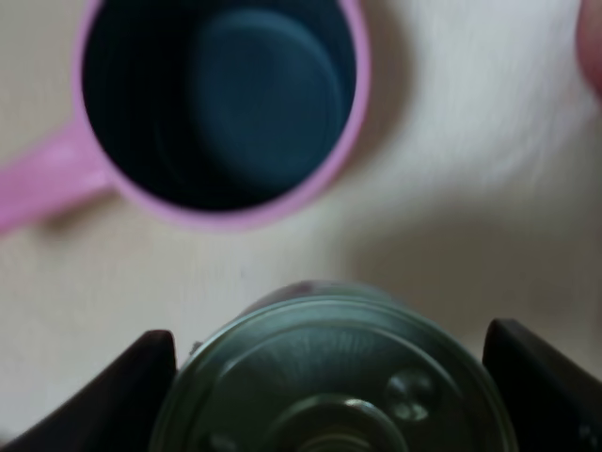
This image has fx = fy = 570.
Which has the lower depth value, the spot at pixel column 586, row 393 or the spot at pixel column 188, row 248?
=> Closer: the spot at pixel column 586, row 393
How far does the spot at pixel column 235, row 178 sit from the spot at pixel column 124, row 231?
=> Roughly 2 in in a straight line.
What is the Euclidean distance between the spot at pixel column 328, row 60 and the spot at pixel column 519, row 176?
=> approx 3 in
